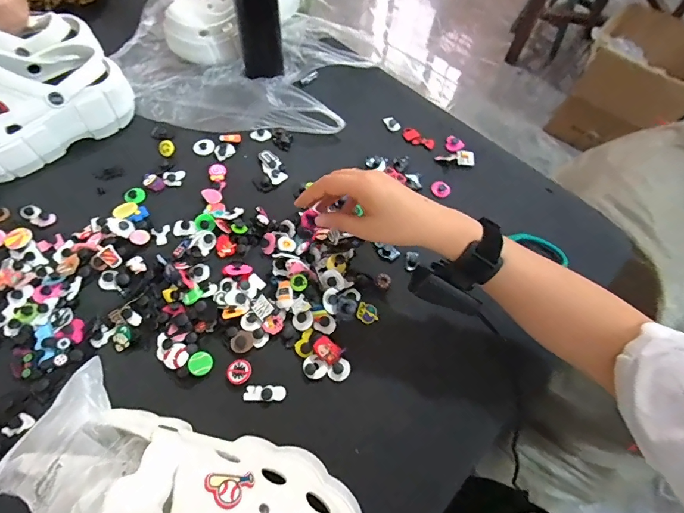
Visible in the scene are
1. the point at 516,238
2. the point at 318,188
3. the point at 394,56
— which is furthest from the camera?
the point at 394,56

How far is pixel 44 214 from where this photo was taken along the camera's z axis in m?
0.47

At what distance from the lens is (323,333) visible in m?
0.42

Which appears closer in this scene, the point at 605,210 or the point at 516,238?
the point at 516,238

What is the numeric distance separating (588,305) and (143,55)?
2.355 feet

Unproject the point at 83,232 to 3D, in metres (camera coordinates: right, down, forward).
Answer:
(-0.314, -0.029, 0.464)

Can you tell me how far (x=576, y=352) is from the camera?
37.0cm

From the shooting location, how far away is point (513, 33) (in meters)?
2.08

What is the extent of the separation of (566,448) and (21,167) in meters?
1.05

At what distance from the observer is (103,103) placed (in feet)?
1.66

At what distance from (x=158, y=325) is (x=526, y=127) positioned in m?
1.75

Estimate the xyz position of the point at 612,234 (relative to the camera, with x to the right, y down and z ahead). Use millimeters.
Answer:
(390, -32, 549)

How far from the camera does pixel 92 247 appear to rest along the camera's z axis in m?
0.45

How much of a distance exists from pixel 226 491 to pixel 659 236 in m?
0.65

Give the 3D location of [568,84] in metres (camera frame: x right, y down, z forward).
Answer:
(1.338, -1.018, 2.257)

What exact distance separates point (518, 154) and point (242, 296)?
1.64 m

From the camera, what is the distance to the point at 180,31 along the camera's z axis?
0.59m

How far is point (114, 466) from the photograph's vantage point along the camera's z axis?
0.28m

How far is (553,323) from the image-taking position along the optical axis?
37.1 cm

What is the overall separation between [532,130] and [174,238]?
1.67 m

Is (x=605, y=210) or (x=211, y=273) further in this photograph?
(x=605, y=210)

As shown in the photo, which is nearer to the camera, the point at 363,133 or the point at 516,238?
the point at 516,238

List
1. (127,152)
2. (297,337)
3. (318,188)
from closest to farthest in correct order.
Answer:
(318,188)
(297,337)
(127,152)
